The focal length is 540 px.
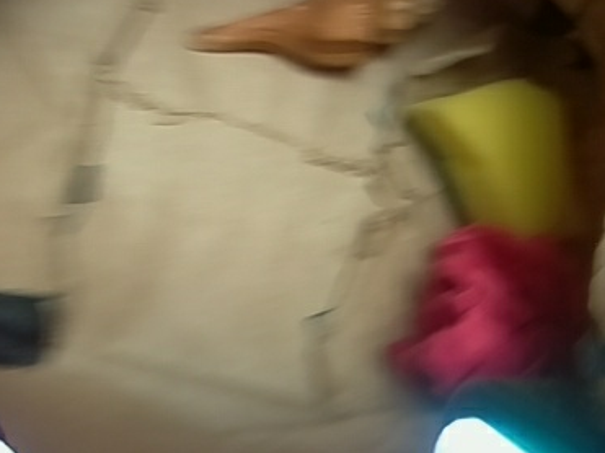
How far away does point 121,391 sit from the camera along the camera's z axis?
18.4 cm

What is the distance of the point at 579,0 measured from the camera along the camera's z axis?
0.162 meters

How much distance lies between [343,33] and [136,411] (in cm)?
15.0

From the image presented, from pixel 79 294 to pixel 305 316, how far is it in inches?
3.26

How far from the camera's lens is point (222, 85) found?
0.649 feet

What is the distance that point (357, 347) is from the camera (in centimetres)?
20.2

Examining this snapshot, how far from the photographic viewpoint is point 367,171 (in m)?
0.207

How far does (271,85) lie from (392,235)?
0.071 m

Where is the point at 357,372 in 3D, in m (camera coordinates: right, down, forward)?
(0.021, 0.053, 0.201)

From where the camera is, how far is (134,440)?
0.184 meters

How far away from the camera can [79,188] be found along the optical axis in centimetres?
18.4

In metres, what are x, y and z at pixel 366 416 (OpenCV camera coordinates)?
(0.024, 0.069, 0.200)

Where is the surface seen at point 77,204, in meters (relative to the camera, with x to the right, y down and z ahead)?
(-0.080, -0.008, 0.184)

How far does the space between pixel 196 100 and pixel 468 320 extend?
0.117 metres

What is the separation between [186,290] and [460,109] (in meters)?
0.111

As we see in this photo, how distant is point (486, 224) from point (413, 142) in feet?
0.133

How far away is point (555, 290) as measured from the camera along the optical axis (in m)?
0.172

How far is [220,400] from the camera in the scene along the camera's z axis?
0.192 m
